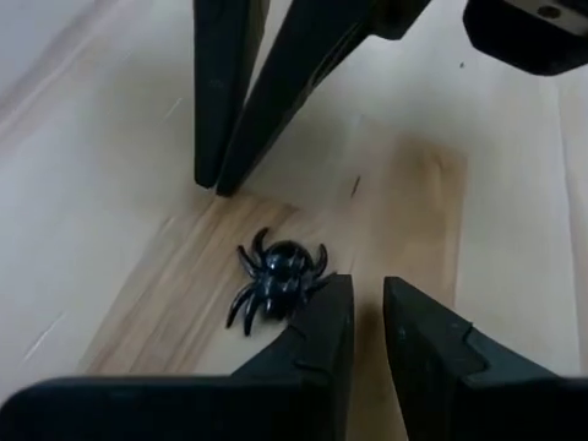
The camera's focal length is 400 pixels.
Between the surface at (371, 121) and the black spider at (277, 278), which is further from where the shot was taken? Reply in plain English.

the surface at (371, 121)

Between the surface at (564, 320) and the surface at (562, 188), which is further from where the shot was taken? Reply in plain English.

the surface at (562, 188)

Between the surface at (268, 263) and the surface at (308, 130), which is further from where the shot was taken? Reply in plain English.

the surface at (308, 130)

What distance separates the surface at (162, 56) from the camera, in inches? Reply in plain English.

It's roughly 5.2 in from the lens.

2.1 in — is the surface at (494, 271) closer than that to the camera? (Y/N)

N

